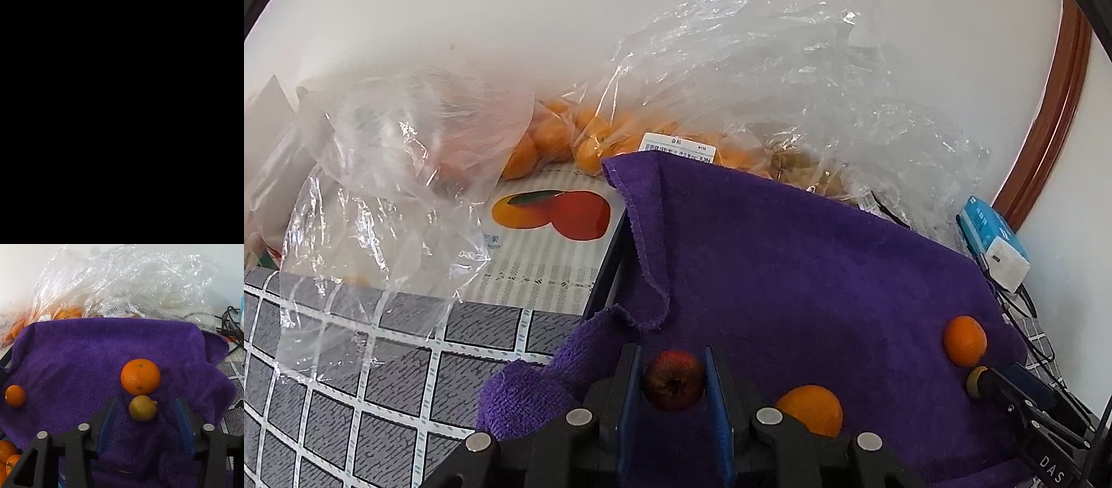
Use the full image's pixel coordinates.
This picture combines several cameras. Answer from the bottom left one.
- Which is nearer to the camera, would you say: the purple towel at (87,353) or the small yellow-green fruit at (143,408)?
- The small yellow-green fruit
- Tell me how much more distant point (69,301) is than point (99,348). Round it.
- 3 inches
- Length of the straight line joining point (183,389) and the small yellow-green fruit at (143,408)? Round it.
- 2 inches
